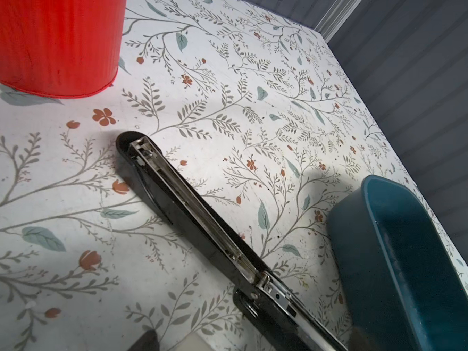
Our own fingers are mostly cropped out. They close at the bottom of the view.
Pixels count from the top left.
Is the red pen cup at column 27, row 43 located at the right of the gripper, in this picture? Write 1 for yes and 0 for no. 0
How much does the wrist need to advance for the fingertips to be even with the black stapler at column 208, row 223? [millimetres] Roughly 88 mm
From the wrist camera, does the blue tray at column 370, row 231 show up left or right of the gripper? Right
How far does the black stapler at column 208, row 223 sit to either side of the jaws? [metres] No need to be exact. 0.03 m to the left
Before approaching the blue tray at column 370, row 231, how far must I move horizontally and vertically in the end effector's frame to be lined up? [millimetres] 119 mm to the right / 36 mm down
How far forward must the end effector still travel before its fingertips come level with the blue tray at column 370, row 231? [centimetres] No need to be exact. Roughly 14 cm
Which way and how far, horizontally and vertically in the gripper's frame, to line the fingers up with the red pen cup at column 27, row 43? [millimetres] 134 mm to the left / 107 mm up
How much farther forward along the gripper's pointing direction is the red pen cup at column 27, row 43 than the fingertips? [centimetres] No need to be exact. Roughly 11 cm
